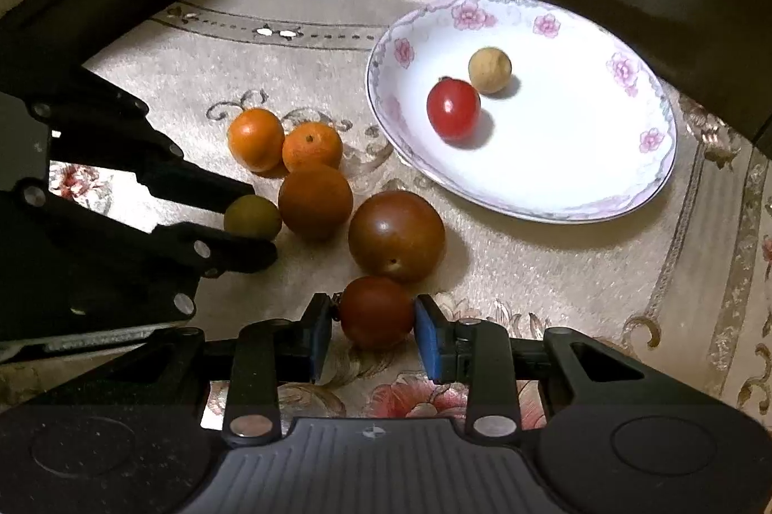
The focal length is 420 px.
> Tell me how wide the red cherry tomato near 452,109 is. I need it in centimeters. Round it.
~3 centimeters
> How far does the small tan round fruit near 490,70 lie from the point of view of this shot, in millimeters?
~221 millimeters
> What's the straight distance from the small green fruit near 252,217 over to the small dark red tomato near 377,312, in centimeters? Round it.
~7 centimeters
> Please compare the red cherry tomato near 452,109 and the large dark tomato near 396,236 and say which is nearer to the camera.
the large dark tomato
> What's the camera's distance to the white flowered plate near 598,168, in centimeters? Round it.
~20 centimeters
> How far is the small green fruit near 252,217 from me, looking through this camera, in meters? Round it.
~0.17 meters
